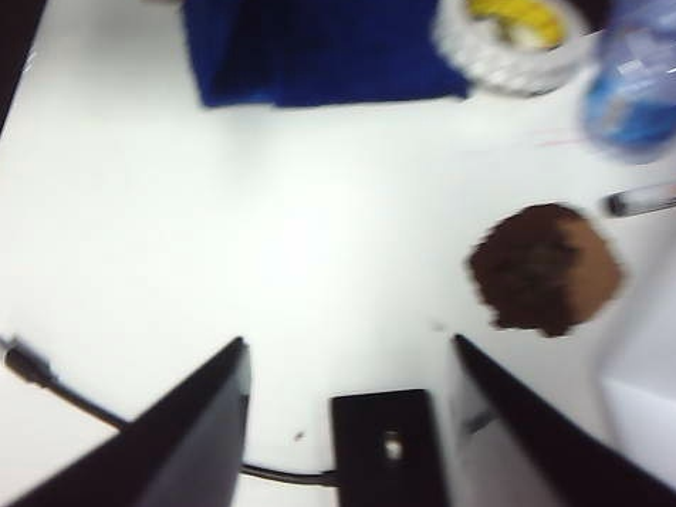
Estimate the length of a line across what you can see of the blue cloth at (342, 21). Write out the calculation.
Actual size ≈ 20.0 cm
Edges: (186, 28), (430, 18)
Apparent size = √((430 - 186)² + (28 - 18)²) = 244 px
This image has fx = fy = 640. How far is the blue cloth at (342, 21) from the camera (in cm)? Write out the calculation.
Depth = focal length · actual size / apparent size = 640 · 20.0 / 244 = 52.5 cm
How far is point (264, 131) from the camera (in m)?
0.466
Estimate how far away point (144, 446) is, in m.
0.076
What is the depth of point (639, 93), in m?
0.411
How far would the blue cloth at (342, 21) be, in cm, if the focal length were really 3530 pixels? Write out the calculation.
Depth = focal length · actual size / apparent size = 3530 · 20.0 / 244 = 289.3 cm
